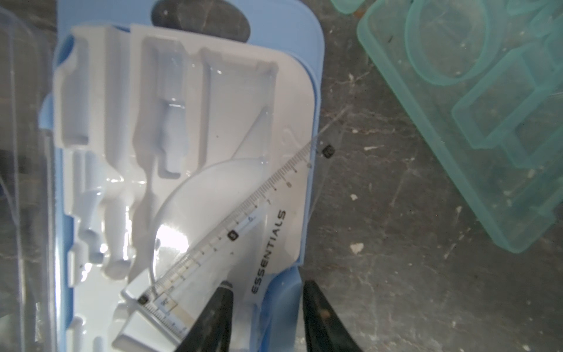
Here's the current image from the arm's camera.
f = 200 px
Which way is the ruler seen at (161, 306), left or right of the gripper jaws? left
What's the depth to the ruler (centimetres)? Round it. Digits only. 9
